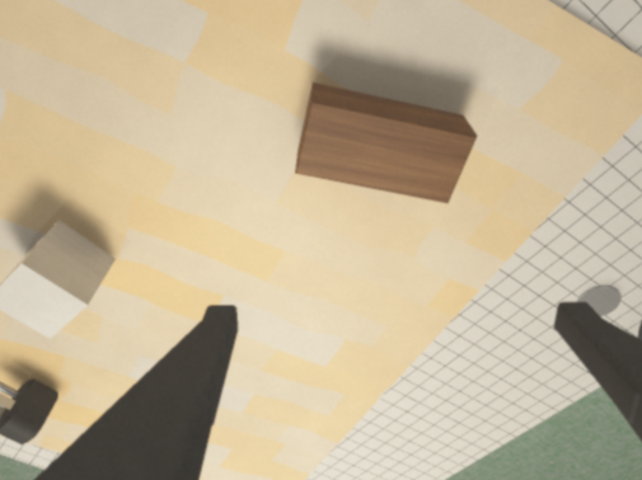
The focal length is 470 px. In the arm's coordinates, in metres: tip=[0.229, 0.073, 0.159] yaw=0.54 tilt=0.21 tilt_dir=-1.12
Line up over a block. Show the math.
Block: at (383, 144)
Going straight down, the gripper lands at: (368, 159)
Error right in the picture ~ 0.005 m
Error up in the picture ~ 0.007 m
Picture right, in the arm's axes = (cos(yaw), sin(yaw)) = (cos(0.54), sin(0.54)) = (0.858, 0.514)
Picture up, in the arm's axes = (-sin(yaw), cos(yaw)) = (-0.514, 0.858)
Move = error right * picture right + error up * picture up = 0.005 * (0.858, 0.514) + 0.007 * (-0.514, 0.858) = (0.001, 0.009) m
New position = tip + move = (0.229, 0.073) + (0.001, 0.009) = (0.230, 0.082) m
Distance to move = sqrt(0.001**2 + 0.009**2) = 0.009 m
Lined up before moving (within 0.02 m)? 0.009 < 0.02, so yes
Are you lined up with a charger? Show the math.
Charger: at (19, 409)
Going straight down, the gripper lands at: (368, 159)
Error right in the picture ~ -0.218 m
Error up in the picture ~ -0.183 m
Picture right, in the arm's axes = (cos(yaw), sin(yaw)) = (cos(0.54), sin(0.54)) = (0.858, 0.514)
Picture up, in the arm's axes = (-sin(yaw), cos(yaw)) = (-0.514, 0.858)
Move = error right * picture right + error up * picture up = -0.218 * (0.858, 0.514) + (-0.183) * (-0.514, 0.858) = (-0.093, -0.269) m
New position = tip + move = (0.229, 0.073) + (-0.093, -0.269) = (0.136, -0.196) m
Distance to move = sqrt((-0.093)**2 + (-0.269)**2) = 0.285 m
Lined up (within 0.02 m)? 0.285 >= 0.02, so no
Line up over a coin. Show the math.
Coin: at (601, 299)
Going straight down, the gripper lands at: (368, 159)
Error right in the picture ~ 0.147 m
Error up in the picture ~ -0.107 m
Picture right, in the arm's axes = (cos(yaw), sin(yaw)) = (cos(0.54), sin(0.54)) = (0.858, 0.514)
Picture up, in the arm's axes = (-sin(yaw), cos(yaw)) = (-0.514, 0.858)
Move = error right * picture right + error up * picture up = 0.147 * (0.858, 0.514) + (-0.107) * (-0.514, 0.858) = (0.181, -0.016) m
New position = tip + move = (0.229, 0.073) + (0.181, -0.016) = (0.410, 0.057) m
Distance to move = sqrt(0.181**2 + (-0.016)**2) = 0.182 m
Lined up before moving (within 0.02 m)? 0.182 >= 0.02, so no
